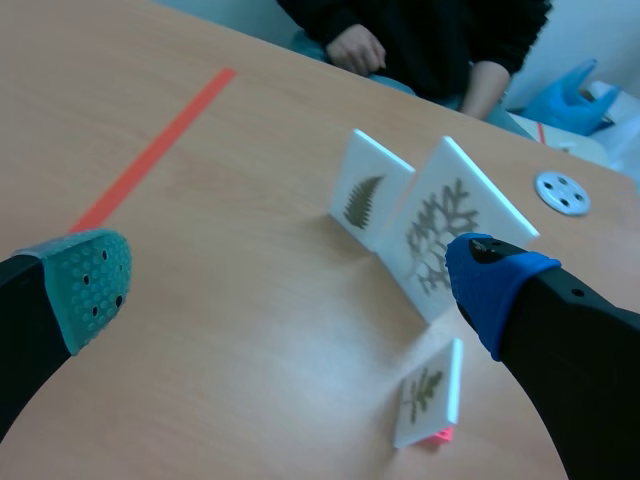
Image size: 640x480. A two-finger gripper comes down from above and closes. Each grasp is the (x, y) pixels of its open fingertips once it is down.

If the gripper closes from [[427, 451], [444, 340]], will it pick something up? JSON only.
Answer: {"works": true}

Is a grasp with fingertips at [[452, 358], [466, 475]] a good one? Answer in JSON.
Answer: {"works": false, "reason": "finger_hits_object"}

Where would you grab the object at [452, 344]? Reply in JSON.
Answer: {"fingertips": [[431, 339], [440, 450]]}

